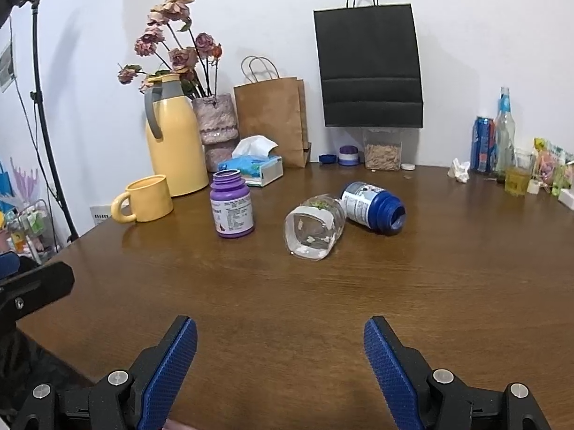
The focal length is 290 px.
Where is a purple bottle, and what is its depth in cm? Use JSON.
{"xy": [232, 211], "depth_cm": 43.0}
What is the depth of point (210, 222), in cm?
52.1
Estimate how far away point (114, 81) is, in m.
0.912
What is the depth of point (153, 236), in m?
0.498
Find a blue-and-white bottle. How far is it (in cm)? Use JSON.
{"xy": [373, 207], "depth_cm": 39.6}
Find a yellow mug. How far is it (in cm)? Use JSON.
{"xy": [144, 205], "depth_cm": 54.8}
